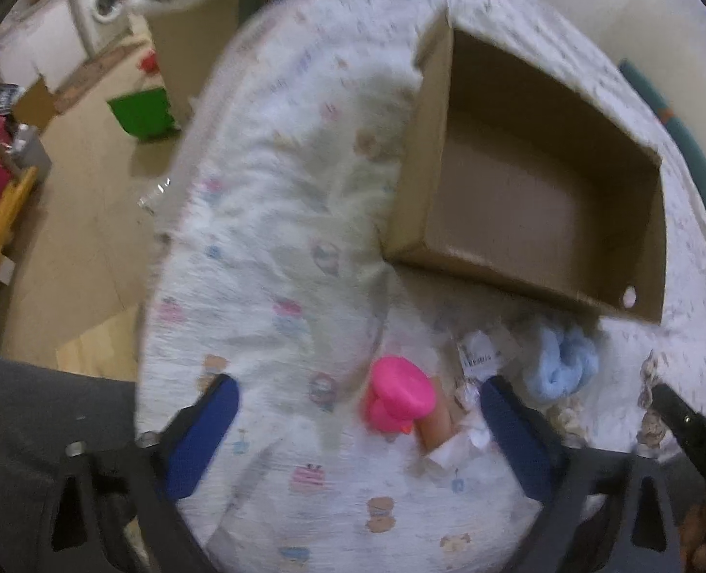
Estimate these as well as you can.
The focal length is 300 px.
depth check: the point at x=333, y=86 beyond the point at x=244, y=269? yep
I want to know how far the point at x=301, y=391 is from the camera. Use millimeters. The camera is 198 mm from the point at x=301, y=391.
Say which is more distant from the camera: the point at x=413, y=160 or the point at x=595, y=342. The point at x=595, y=342 is the farther one.
